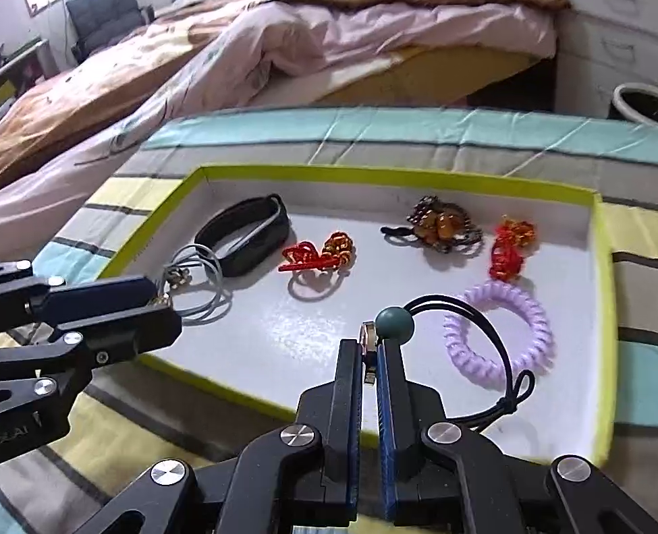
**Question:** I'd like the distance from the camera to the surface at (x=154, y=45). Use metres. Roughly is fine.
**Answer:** Close to 1.22 metres.

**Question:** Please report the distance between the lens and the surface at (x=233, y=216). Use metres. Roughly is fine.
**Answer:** Estimated at 0.28 metres.

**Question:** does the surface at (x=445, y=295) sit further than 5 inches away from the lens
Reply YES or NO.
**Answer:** YES

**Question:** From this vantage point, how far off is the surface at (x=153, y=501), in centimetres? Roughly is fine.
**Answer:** About 6 centimetres from the camera.

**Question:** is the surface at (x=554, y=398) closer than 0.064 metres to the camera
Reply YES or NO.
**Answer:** NO

